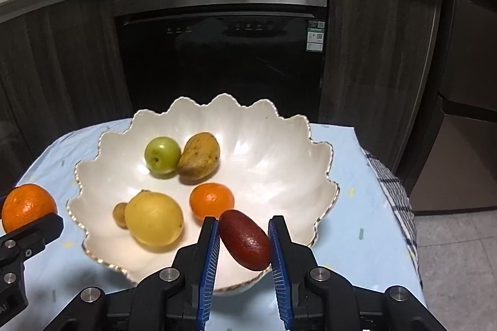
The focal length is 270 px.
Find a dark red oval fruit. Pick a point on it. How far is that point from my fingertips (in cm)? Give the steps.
Where the fingertips would meet: pixel (245, 227), depth ≈ 12.9 cm
Dark red oval fruit: pixel (244, 239), depth ≈ 10.3 cm
Forward = object depth − fingertip depth = 10.3 − 12.9 = -2.6 cm
Right of the fingertips ≈ -0.1 cm
Down from the fingertips ≈ -0.2 cm
Straight-line distance = √(forward² + right² + down²) = √((-2.6)² + (-0.1)² + (-0.2)²) = 2.6 cm
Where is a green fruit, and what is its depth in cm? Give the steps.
Position in the image: (161, 155)
Edges: (162, 136), (162, 177)
Apparent size = 177 − 136 = 41 px
Physical size ≈ 5.3 cm
Depth = focal length × physical size ÷ apparent size = 270 × 5.3 ÷ 41 = 34.9 cm
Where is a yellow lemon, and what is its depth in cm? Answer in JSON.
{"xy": [153, 219], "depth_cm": 22.9}
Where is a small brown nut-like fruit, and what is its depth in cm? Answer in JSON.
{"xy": [120, 214], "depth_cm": 25.8}
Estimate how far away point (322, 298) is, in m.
0.065
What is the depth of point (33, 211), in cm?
12.8
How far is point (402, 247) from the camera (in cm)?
23.5
